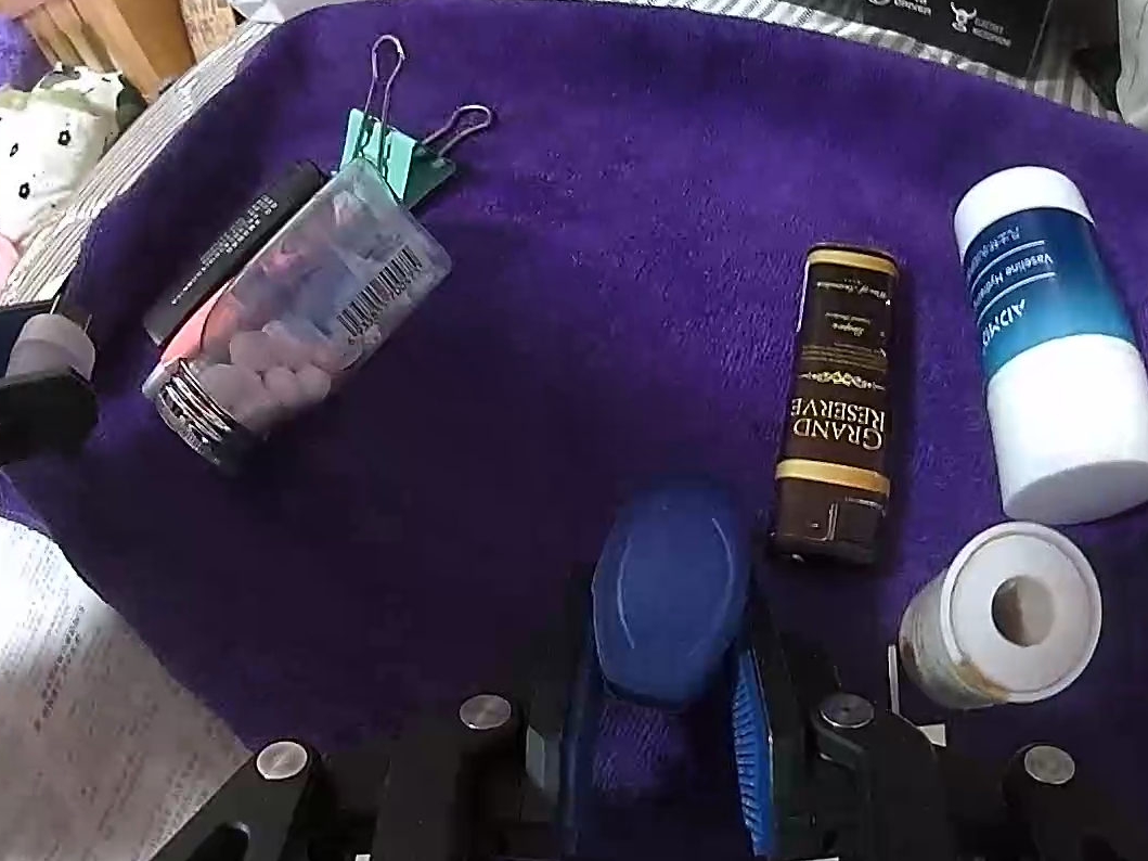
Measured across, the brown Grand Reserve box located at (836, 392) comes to 2.1 cm.
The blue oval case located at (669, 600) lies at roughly 9.6 cm from the camera.
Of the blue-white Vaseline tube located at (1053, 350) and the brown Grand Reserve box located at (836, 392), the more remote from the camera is the brown Grand Reserve box.
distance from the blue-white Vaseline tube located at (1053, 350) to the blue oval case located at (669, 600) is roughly 8.2 cm
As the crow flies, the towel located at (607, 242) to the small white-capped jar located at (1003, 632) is 13.1 cm.
